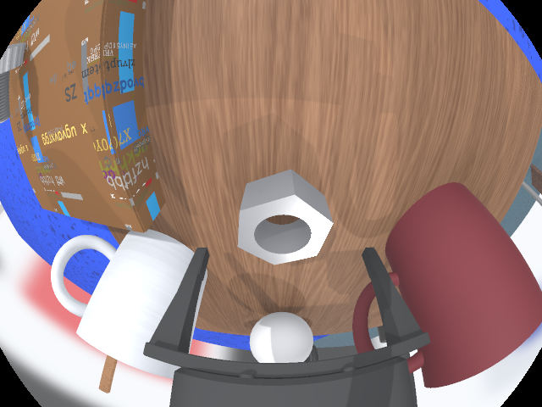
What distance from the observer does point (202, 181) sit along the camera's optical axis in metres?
0.090

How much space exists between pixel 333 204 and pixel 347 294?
0.118 m

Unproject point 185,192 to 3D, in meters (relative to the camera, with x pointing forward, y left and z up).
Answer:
(0.094, 0.045, 0.006)

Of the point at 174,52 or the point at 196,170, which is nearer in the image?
the point at 174,52

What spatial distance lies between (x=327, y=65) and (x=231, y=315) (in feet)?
0.809

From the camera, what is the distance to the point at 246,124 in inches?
2.85

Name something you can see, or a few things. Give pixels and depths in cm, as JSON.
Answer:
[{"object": "mug", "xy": [444, 281], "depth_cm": 5.8}, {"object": "ball", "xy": [281, 338], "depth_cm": 14.1}, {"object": "nut", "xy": [283, 200], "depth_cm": 7.0}]

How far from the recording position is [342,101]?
0.065 metres

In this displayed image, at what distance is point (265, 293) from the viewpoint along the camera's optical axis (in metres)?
0.159

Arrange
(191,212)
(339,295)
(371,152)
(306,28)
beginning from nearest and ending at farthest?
(306,28), (371,152), (191,212), (339,295)

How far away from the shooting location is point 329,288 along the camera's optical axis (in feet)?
0.499

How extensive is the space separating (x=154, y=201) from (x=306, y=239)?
7.9 centimetres

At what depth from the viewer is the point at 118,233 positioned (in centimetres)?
12.0

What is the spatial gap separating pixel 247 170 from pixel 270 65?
0.153ft

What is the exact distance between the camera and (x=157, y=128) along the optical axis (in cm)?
7.2

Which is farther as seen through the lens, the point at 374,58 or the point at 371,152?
the point at 371,152

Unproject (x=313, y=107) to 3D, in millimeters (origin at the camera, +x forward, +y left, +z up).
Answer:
(67, -17, 38)

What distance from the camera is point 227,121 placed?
0.072 m
